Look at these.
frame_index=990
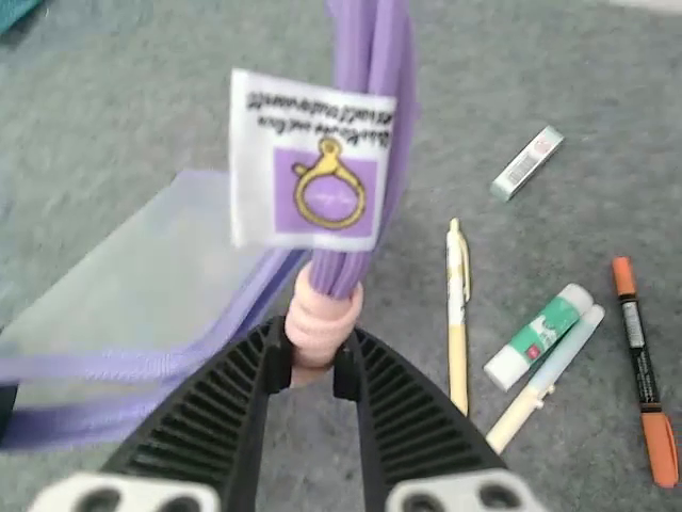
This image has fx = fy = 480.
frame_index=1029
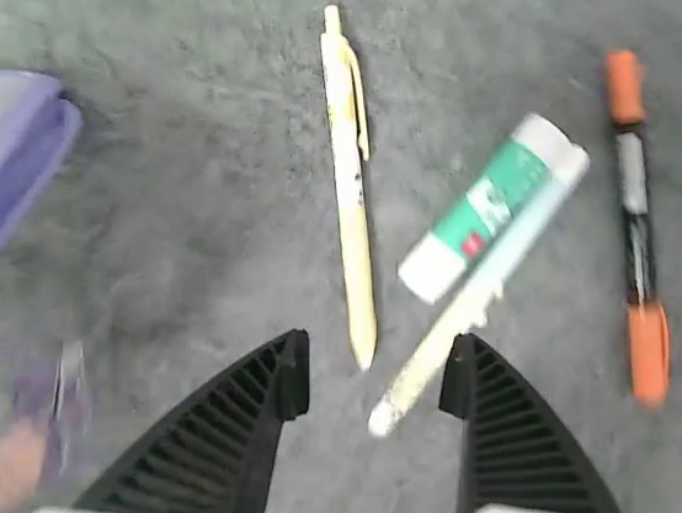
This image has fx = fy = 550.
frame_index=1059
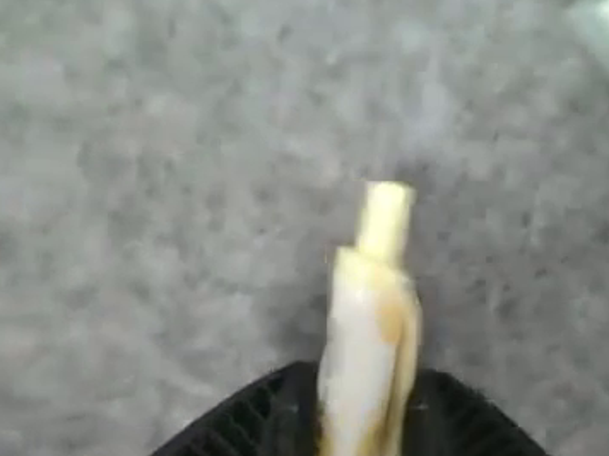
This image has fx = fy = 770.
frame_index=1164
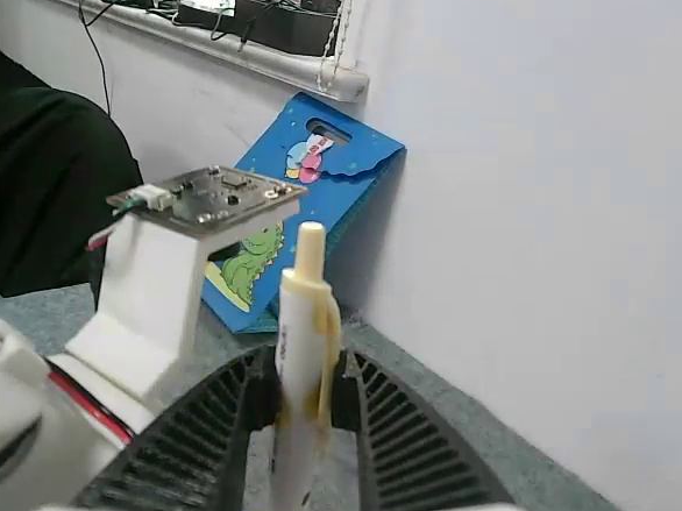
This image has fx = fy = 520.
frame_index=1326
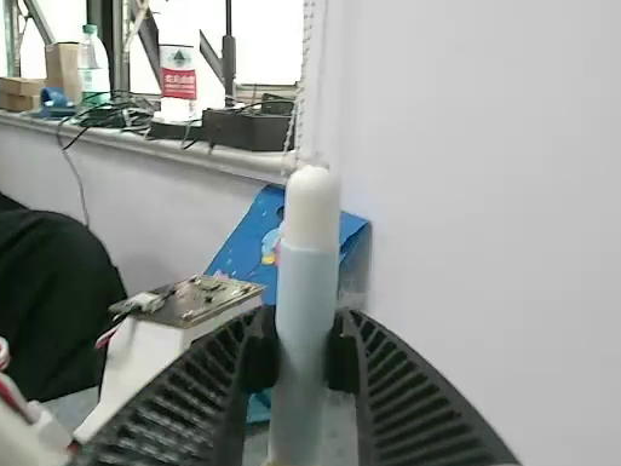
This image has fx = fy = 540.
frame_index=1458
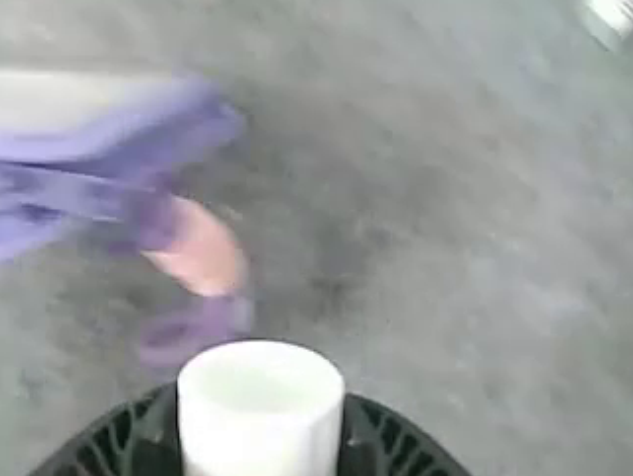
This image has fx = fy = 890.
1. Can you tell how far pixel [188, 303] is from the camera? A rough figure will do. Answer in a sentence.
I'd estimate 13 inches.
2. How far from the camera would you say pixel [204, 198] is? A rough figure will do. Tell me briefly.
Somewhere near 14 inches.
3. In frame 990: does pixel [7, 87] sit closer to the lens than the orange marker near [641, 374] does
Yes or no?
No
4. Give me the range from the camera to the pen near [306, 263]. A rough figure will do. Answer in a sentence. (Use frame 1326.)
It's about 5 inches away.
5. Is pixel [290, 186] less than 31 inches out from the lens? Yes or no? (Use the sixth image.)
Yes
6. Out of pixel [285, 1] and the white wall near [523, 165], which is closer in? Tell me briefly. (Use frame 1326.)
The white wall near [523, 165], by the look of it.
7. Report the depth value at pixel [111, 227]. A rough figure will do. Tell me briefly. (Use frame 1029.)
Looks like 9 inches.
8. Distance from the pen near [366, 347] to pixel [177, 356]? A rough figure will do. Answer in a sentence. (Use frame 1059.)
It comes to 1 inch.
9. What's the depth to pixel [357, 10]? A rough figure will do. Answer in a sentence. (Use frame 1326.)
The depth is 24 inches.
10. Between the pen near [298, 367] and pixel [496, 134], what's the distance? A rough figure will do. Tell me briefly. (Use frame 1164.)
~17 inches
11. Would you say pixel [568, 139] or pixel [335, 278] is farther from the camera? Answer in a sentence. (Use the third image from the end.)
Pixel [335, 278] is the farther one.
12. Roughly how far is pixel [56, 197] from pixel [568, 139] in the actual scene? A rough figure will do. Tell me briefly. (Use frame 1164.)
Around 32 inches.
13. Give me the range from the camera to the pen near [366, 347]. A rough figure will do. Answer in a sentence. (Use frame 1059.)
The depth is 4 inches.
